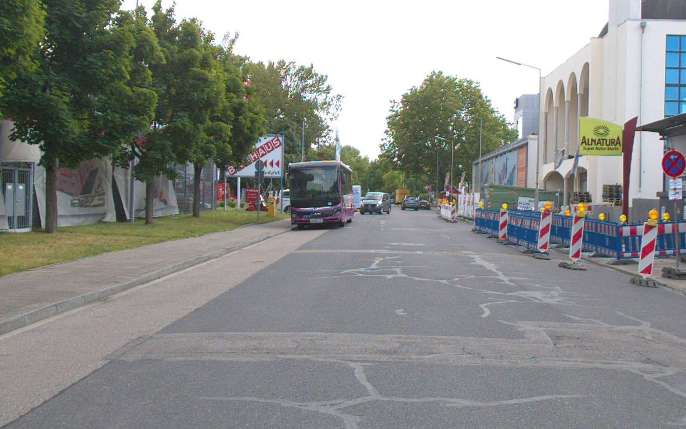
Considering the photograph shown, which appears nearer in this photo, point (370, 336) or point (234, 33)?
point (370, 336)

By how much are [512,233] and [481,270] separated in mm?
12291

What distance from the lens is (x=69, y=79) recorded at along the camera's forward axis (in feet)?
72.2

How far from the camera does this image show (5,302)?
11471mm

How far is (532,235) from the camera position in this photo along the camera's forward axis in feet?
81.3

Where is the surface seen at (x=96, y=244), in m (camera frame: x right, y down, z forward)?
(-6.51, 0.74, 21.72)

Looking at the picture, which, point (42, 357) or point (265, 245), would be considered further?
point (265, 245)

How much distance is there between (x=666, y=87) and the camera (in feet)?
151

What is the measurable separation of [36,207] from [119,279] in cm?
1502

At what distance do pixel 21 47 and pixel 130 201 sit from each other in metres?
23.2

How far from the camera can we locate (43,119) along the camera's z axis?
71.5ft

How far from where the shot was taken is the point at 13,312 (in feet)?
35.1

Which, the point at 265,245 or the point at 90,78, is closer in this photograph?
the point at 90,78

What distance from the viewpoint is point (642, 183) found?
154 feet

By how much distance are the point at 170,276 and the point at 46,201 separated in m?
13.6

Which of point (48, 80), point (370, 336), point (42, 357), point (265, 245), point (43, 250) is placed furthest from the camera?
point (265, 245)

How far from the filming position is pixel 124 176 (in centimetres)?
3674

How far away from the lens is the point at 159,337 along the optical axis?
9108mm

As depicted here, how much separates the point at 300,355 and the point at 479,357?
1.75 metres

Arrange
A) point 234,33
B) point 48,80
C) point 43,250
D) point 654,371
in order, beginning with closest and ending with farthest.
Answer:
point 654,371 → point 43,250 → point 48,80 → point 234,33

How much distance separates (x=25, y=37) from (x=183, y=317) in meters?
6.56

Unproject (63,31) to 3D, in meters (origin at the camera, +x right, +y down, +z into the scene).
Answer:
(-7.40, -4.61, 21.71)

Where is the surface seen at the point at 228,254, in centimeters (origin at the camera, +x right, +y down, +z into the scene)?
(-319, 105, 2286)
